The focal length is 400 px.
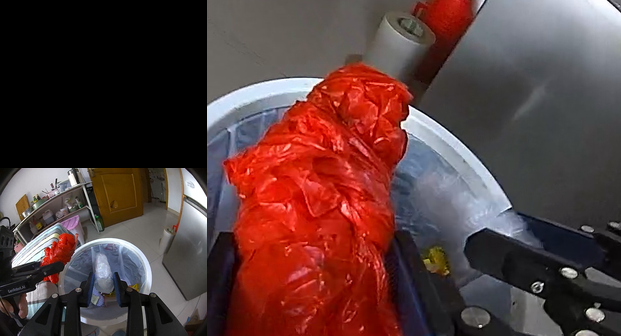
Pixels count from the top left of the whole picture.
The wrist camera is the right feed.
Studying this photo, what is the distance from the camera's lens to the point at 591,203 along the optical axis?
71.9cm

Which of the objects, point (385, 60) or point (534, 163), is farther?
point (385, 60)

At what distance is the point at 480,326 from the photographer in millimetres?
82

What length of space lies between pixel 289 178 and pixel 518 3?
0.59m

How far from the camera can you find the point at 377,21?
135.3 cm

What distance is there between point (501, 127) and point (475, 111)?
5.5 centimetres

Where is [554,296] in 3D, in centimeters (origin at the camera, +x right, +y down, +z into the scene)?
(5.5, 4.8, 13.7)

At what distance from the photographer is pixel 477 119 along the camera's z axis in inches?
28.69

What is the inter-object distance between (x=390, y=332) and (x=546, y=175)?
26.48 inches

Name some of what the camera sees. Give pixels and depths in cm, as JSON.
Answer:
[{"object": "white roll", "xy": [398, 44], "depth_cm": 83.9}, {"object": "crumpled red plastic bag", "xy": [318, 210], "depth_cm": 10.0}, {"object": "red bottle", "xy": [450, 12], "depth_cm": 99.2}]

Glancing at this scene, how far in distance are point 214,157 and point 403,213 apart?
170mm

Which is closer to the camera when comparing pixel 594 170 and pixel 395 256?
pixel 395 256

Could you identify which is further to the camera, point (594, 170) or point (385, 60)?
point (385, 60)

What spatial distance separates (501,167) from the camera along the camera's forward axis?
761 millimetres

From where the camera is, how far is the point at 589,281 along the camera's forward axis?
5.39 inches

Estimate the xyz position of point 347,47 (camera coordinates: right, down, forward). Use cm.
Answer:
(-19.5, -36.9, 115.6)

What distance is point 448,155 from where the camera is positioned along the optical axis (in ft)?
0.97

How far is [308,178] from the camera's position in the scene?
101mm
